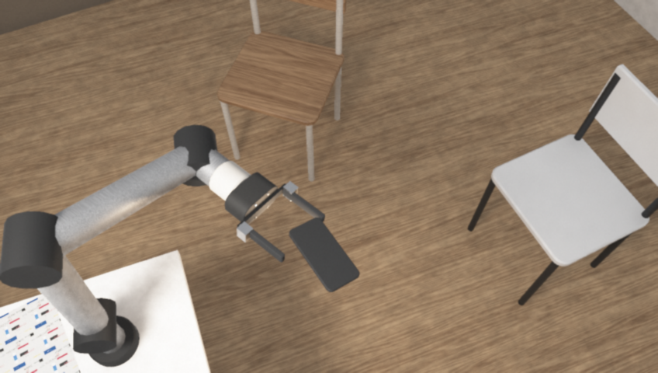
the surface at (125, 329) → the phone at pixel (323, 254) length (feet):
1.9
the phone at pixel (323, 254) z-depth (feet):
3.3
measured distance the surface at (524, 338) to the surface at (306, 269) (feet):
3.1
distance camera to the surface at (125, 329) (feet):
4.2
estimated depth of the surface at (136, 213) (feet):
8.4
